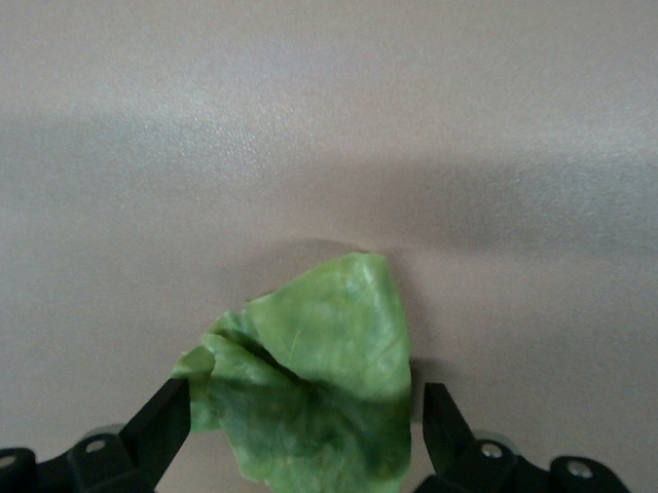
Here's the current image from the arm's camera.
(1) The spot at [166, 434] — depth?
Solution: 13.1cm.
(2) Give me the range from the camera to the spot at [589, 438].
Solution: 14.9cm.
(3) Distance of the spot at [323, 471] from the lens?
Solution: 13.9cm.
(4) I need to know which of the spot at [523, 80] and the spot at [218, 291] is farther from the camera.
Solution: The spot at [218, 291].
(5) Please tell me the depth of the spot at [548, 256] as seen from the camera.
Solution: 13.8cm.
(6) In three-dimensional space, how far apart are the spot at [523, 80] and the spot at [589, 438]?
Solution: 13.3cm.
(7) Give an estimate of the distance between the spot at [218, 291] and the spot at [175, 392].
Solution: 3.9cm.
(8) Estimate the camera's range to the spot at [175, 392].
Solution: 14.1cm.
